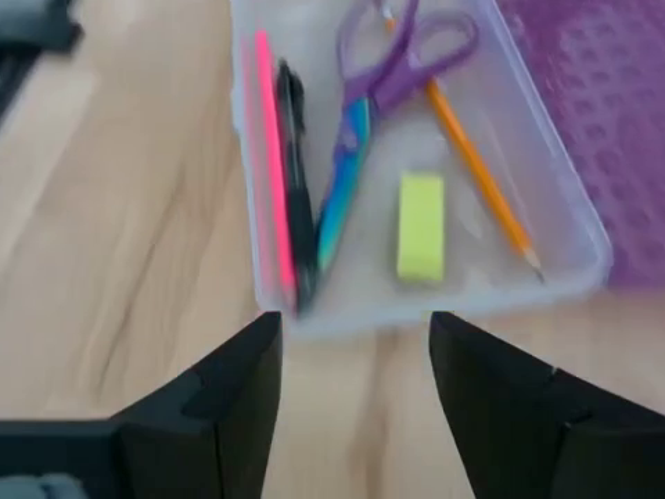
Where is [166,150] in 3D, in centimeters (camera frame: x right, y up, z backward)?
(-8.7, 5.2, -23.0)

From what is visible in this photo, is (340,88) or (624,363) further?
(340,88)

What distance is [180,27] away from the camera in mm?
269

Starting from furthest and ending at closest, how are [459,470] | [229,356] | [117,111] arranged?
1. [117,111]
2. [459,470]
3. [229,356]

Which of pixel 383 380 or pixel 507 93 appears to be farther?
pixel 507 93

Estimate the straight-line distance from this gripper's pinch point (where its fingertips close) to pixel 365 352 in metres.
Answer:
0.082

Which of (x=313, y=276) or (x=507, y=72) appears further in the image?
(x=507, y=72)

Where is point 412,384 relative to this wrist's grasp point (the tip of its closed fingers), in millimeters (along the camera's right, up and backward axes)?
(26, -36, -73)

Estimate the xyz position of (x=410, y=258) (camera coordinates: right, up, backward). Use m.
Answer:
(0.033, -0.004, -0.193)

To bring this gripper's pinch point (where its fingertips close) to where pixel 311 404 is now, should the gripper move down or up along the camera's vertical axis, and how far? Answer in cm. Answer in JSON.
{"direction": "down", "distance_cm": 4.3}

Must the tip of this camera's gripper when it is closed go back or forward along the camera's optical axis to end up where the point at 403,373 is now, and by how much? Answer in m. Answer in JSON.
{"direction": "forward", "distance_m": 0.074}

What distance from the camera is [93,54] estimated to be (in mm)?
260

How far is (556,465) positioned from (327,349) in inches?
5.17

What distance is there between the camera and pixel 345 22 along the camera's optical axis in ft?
0.852

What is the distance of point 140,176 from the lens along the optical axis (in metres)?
0.224

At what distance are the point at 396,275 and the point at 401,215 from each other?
27 mm

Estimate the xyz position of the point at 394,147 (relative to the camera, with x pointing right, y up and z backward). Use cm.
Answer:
(3.1, 5.2, -22.8)

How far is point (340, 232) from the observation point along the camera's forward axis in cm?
20.8

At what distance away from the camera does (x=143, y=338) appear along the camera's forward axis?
0.618ft

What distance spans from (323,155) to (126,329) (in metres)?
0.123

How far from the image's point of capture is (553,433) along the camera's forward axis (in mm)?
61

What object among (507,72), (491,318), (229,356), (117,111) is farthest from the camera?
(117,111)

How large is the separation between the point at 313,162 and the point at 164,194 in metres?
0.076

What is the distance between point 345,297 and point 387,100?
0.101 m

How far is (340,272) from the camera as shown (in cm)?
20.1

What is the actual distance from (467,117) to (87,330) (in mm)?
209

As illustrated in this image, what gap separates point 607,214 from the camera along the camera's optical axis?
0.693 feet
